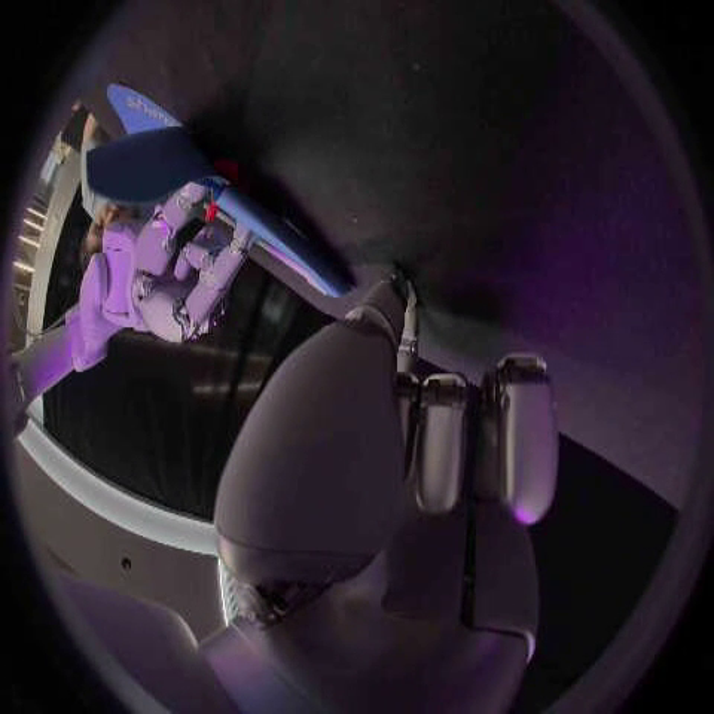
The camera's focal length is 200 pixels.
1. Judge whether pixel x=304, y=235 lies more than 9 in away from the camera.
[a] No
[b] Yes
[a] No
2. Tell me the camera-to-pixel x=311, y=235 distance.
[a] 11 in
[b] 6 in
[b] 6 in
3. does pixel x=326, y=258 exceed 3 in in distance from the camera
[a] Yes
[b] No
[a] Yes
